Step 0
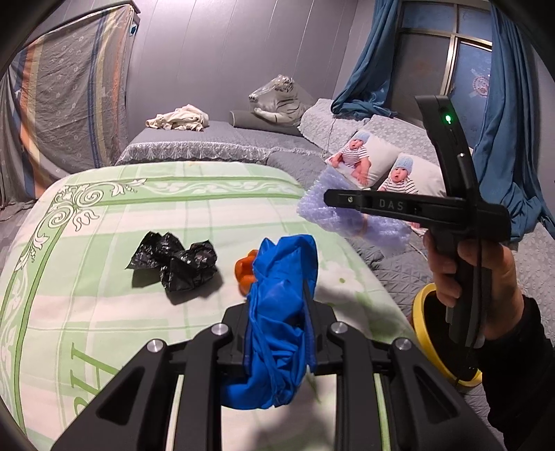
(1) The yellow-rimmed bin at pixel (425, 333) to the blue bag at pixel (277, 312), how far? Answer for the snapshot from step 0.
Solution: The 3D distance between the yellow-rimmed bin at pixel (425, 333) and the blue bag at pixel (277, 312) comes to 0.331 m.
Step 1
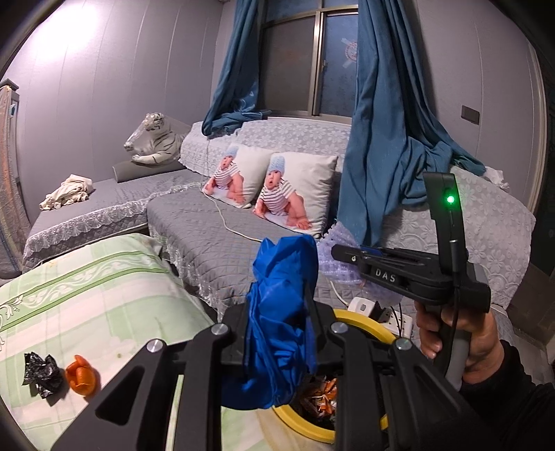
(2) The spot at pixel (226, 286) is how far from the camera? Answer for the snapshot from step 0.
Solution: Seen from the camera, the spot at pixel (226, 286) lies at a depth of 0.266 m.
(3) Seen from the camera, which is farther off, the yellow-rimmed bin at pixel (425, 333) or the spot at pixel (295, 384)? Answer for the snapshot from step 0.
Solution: Ranking the yellow-rimmed bin at pixel (425, 333) and the spot at pixel (295, 384) by depth, the farther comes out as the yellow-rimmed bin at pixel (425, 333).
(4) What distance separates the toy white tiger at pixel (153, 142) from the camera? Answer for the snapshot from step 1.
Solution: As far as I can tell, the toy white tiger at pixel (153, 142) is 1.635 m from the camera.
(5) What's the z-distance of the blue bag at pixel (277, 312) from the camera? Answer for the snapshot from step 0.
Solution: The photo places the blue bag at pixel (277, 312) at a depth of 0.093 m.
